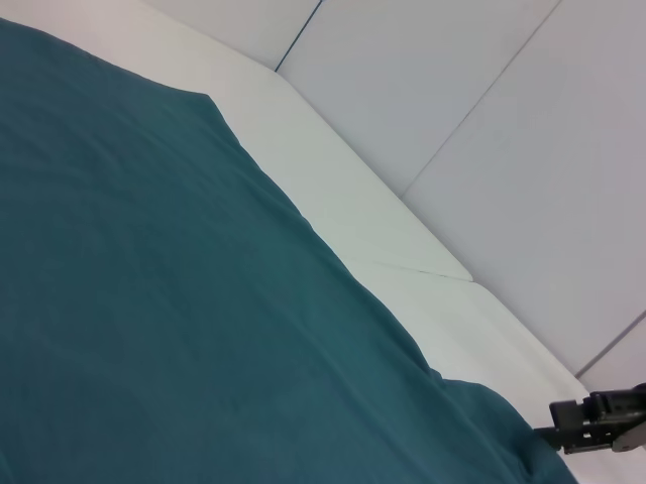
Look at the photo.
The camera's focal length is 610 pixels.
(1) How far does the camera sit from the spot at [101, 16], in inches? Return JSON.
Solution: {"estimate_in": 29.5}
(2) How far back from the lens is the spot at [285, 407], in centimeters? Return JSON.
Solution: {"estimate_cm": 36.0}
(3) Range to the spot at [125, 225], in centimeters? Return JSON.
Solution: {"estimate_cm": 41.1}
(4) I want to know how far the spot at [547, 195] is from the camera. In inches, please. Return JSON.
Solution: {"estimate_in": 34.7}
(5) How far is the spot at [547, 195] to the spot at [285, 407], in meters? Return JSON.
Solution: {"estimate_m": 0.647}
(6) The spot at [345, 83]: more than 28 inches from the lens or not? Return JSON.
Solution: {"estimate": true}
